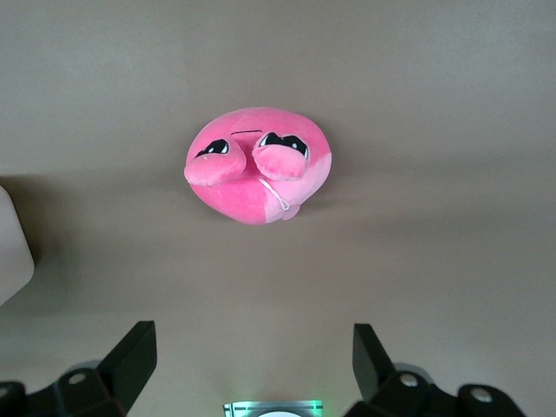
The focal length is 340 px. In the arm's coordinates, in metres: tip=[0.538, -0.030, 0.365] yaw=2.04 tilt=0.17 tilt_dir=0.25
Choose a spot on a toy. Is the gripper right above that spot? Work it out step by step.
Toy: at (256, 164)
Spot straight below the gripper: (275, 206)
Gap right in the picture: about -0.015 m
Gap up in the picture: about 0.054 m
Picture right, in the arm's axes = (cos(yaw), sin(yaw)) = (cos(2.04), sin(2.04)) = (-0.452, 0.892)
Picture up, in the arm's axes = (-sin(yaw), cos(yaw)) = (-0.892, -0.452)
Move = gap right * picture right + gap up * picture up = -0.015 * (-0.452, 0.892) + 0.054 * (-0.892, -0.452) = (-0.041, -0.038) m
Goal = tip + move = (0.538, -0.030) + (-0.041, -0.038) = (0.497, -0.068) m
Length of the move = sqrt((-0.041)^2 + (-0.038)^2) = 0.056 m
Lined up (within 0.02 m)? 0.056 >= 0.02, so no
